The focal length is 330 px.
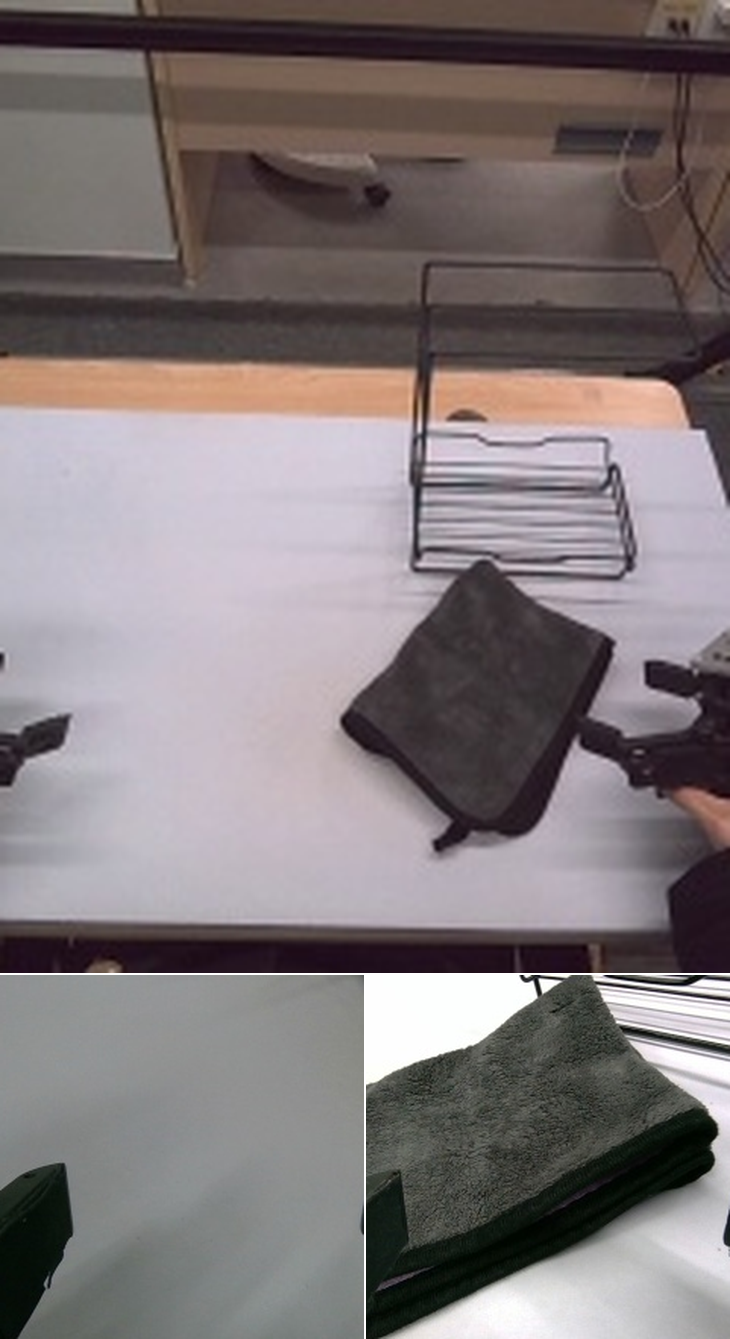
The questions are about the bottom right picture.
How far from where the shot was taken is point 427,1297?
0.450 feet

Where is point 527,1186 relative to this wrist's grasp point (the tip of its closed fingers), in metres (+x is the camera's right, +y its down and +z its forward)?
(-0.013, 0.004, 0.029)

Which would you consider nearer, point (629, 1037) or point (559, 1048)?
point (559, 1048)

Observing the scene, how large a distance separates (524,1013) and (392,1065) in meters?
0.14

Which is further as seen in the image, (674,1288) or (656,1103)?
(656,1103)

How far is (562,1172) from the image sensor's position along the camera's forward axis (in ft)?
0.45

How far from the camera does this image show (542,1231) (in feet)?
0.47

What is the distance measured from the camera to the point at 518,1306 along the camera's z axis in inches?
5.15

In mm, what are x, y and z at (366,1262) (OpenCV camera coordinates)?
(-40, 23, 70)

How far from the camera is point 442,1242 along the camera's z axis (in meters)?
0.14

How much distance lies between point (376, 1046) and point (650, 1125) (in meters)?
0.29

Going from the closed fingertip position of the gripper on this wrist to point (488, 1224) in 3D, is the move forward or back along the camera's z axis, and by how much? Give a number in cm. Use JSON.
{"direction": "forward", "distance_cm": 2.4}

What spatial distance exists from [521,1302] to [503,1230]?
0.03 m

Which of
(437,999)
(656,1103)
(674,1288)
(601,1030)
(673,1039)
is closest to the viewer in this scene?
(674,1288)

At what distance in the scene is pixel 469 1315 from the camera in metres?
0.13

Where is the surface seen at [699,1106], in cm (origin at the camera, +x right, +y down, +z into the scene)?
(6.1, -2.1, 13.6)

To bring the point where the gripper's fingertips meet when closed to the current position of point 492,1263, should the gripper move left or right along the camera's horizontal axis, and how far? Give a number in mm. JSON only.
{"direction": "left", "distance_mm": 28}

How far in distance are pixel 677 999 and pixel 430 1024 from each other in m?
0.22

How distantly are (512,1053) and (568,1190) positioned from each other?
105 mm

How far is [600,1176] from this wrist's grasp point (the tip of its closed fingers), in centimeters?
2.9

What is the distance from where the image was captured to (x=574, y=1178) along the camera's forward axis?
0.444ft

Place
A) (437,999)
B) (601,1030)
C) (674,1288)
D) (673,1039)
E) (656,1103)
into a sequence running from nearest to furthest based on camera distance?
(674,1288) → (656,1103) → (601,1030) → (673,1039) → (437,999)

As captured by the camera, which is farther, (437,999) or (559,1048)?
(437,999)

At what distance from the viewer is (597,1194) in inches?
5.68

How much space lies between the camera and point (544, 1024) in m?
0.20

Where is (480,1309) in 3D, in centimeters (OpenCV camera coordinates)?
(-2.8, 6.2, 13.3)

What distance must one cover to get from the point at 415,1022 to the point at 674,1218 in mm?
306
